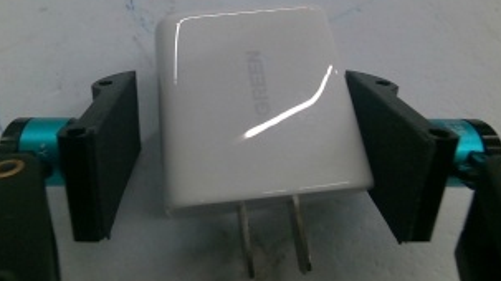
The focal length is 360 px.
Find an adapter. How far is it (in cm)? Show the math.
Pixel: (263, 146)
Edge pixels: (162, 147), (360, 135)
Size in the image = √((360 - 162)² + (147 - 135)²) = 198 px
Physical size ≈ 4.3 cm
Depth = focal length × physical size / size in the image = 360 × 4.3 / 198 = 7.8 cm
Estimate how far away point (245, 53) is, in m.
0.083
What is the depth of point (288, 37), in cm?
8.5
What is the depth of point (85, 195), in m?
0.069
